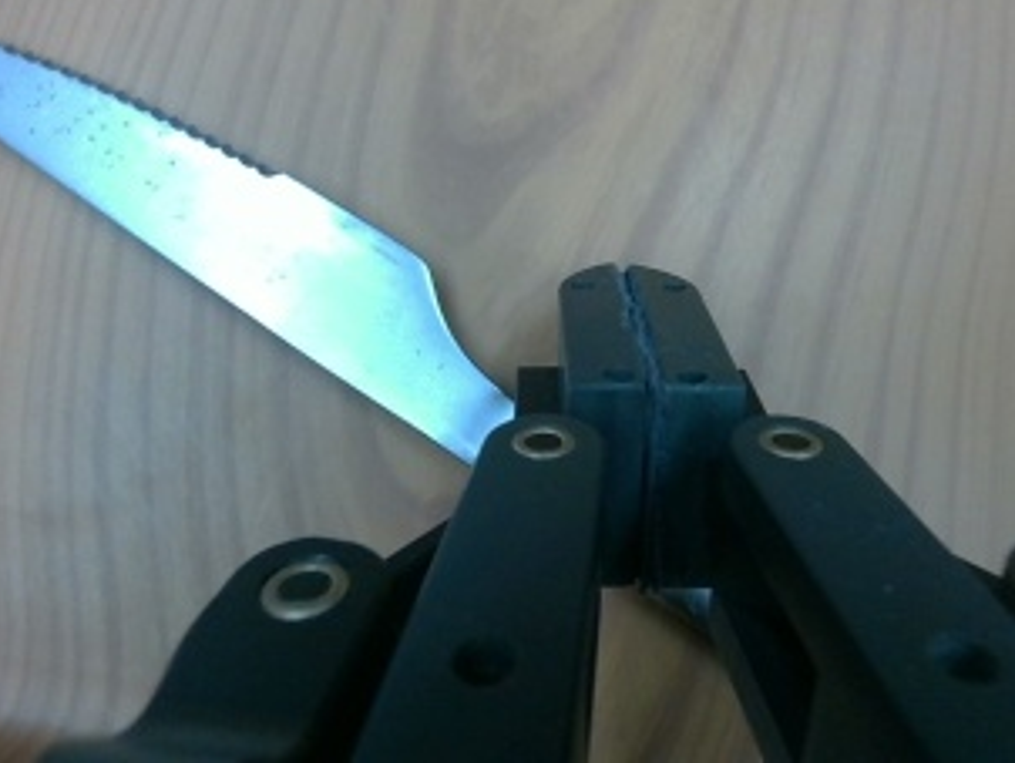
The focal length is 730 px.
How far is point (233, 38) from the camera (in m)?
0.12
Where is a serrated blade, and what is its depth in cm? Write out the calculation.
Pixel: (210, 236)
Endpoints: (159, 250), (226, 153)
Apparent size = √((226 - 159)² + (250 - 153)²) = 118 px
Real size ≈ 1.8 cm
Distance = focal length · real size / apparent size = 730 · 1.8 / 118 = 11.1 cm
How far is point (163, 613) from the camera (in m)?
0.11
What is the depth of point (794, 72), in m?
0.12
